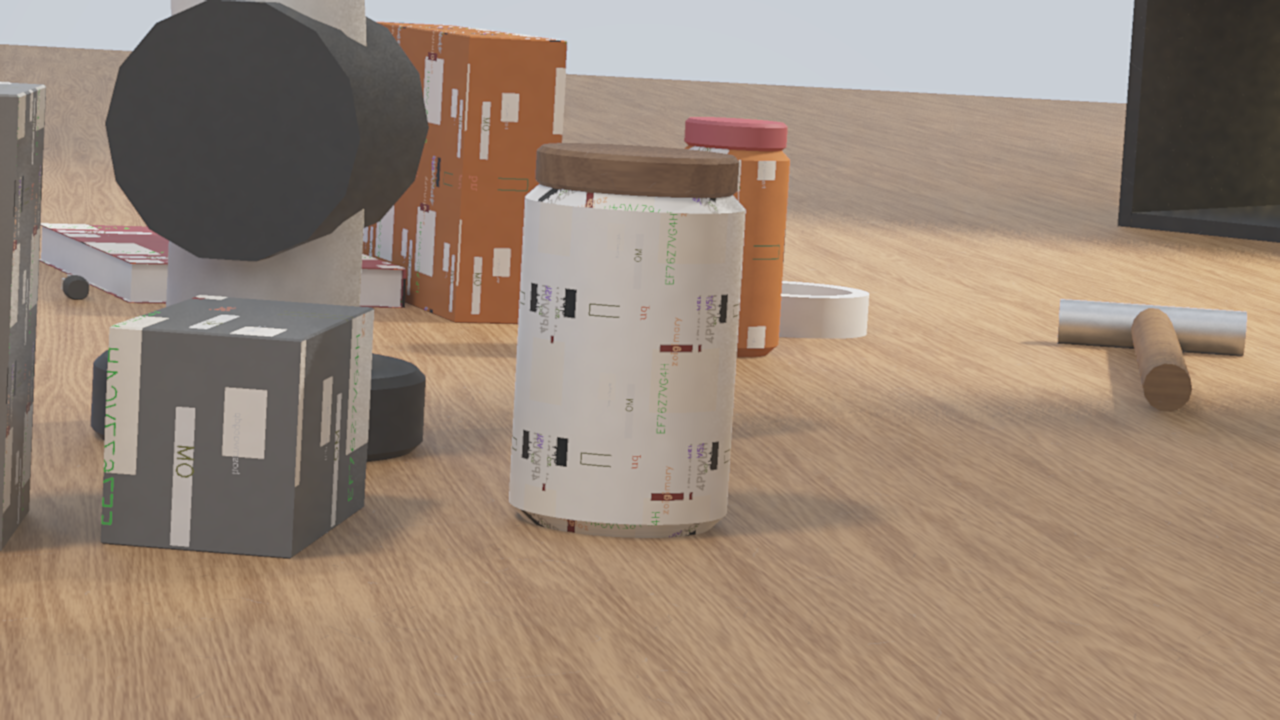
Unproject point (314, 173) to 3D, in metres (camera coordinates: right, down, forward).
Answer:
(-0.133, -0.076, 1.467)

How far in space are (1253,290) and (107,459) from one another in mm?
1493

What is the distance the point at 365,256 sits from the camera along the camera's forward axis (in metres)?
2.195

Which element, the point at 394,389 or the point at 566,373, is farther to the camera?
the point at 394,389

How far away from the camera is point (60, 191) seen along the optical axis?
2889 mm

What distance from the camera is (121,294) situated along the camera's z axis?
209.5 cm

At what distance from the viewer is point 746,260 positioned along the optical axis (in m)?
1.964

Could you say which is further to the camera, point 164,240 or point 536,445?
point 164,240

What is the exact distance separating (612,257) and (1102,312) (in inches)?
33.75

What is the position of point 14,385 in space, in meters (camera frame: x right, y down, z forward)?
(-0.217, 0.009, 1.251)

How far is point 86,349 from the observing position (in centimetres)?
183.7

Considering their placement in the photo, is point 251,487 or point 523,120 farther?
point 523,120

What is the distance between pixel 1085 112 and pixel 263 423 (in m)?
4.733

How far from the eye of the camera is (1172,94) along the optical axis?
10.618 ft

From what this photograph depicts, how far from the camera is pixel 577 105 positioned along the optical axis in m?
5.031

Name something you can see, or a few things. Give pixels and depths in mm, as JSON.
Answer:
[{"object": "box", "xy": [472, 167], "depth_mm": 2059}]

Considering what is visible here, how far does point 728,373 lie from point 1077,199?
224.5 cm

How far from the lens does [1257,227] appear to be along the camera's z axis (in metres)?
3.129
